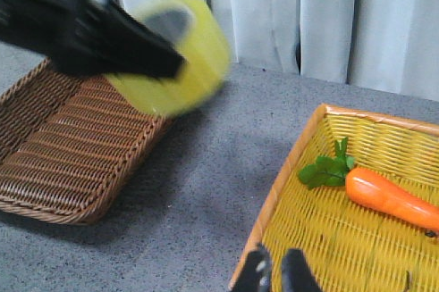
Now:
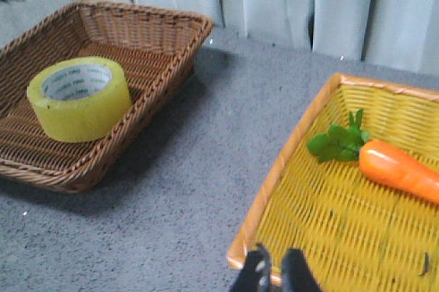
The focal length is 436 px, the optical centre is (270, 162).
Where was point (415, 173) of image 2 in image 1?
[395, 198]
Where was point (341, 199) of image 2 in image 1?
[331, 223]
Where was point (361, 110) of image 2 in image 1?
[346, 137]
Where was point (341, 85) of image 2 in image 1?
[326, 115]
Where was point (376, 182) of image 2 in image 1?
[362, 205]
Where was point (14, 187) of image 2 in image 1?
[31, 222]
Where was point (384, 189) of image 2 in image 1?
[369, 212]
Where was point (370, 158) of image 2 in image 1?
[355, 184]
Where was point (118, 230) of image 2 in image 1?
[129, 260]
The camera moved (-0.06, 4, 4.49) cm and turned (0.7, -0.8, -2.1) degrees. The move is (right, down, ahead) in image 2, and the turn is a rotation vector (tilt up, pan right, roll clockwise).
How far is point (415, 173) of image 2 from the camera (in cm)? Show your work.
Same point in image 1: (395, 198)
Lens distortion: small
Corrected for the turn = (395, 198) rotated by (-0.7, 0.8, 2.1) degrees = (400, 208)
Shift in y = 208 − 173 = 35 px
Pixels from centre = 208 − 162 = 46 px
Depth = (focal length × move down − pixels from centre × move ahead) ÷ shift = (436 × 4 − 46 × 4.49) ÷ 35 = (1744 − 206.54) ÷ 35 = 1537.46 ÷ 35 = 43.9 cm
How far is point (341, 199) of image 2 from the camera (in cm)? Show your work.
Same point in image 1: (331, 223)
Lens distortion: small
Corrected for the turn = (331, 223) rotated by (-0.7, 0.8, 2.1) degrees = (335, 231)
Shift in y = 231 − 199 = 32 px
Pixels from centre = 231 − 162 = 69 px
Depth = (focal length × move down − pixels from centre × move ahead) ÷ shift = (436 × 4 − 69 × 4.49) ÷ 32 = (1744 − 309.81) ÷ 32 = 1434.19 ÷ 32 = 44.8 cm
